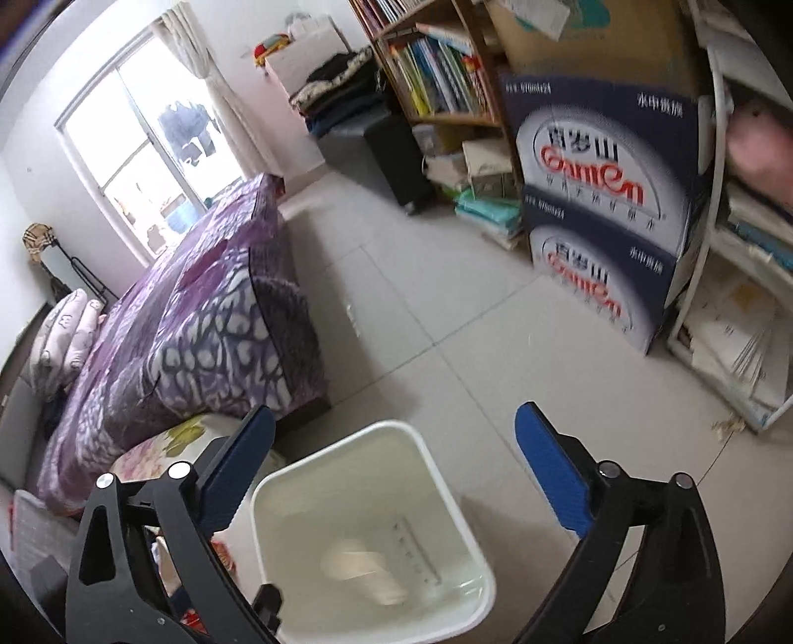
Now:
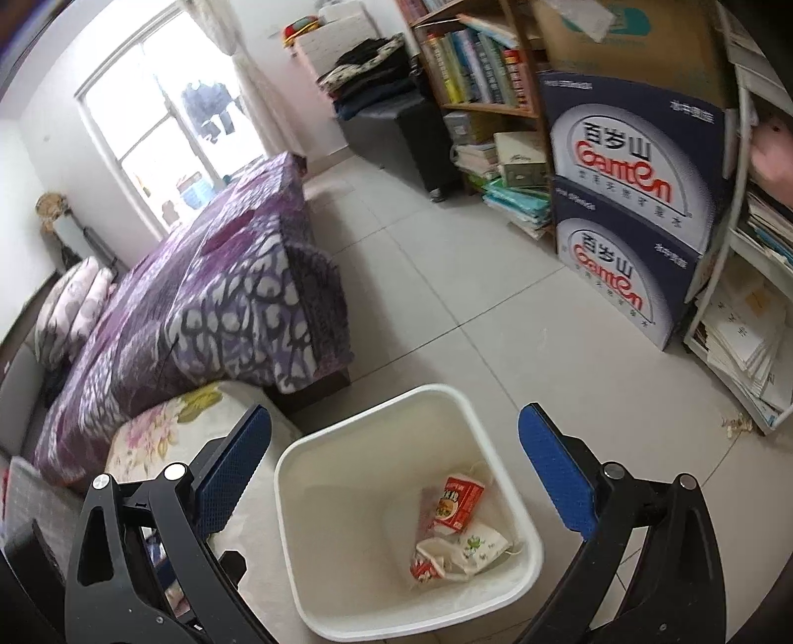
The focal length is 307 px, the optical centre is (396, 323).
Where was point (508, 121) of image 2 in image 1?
[475, 129]
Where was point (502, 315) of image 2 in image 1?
[478, 331]
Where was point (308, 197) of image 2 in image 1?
[287, 217]
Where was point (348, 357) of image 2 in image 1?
[323, 384]
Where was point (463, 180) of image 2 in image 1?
[435, 192]
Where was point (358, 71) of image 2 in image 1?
[328, 87]
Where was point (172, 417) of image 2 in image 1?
[160, 451]
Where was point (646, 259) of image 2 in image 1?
[621, 264]
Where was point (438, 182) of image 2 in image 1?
[410, 196]
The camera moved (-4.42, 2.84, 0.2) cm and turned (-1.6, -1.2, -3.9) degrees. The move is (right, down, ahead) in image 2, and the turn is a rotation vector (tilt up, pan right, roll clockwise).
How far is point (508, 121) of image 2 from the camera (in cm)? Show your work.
Match in image 1: (475, 129)
Lens distortion: too large to triangulate
Estimated depth: about 76.8 cm
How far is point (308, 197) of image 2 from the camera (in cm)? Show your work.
Match in image 1: (287, 217)
Lens distortion: too large to triangulate
Estimated depth: about 178.3 cm
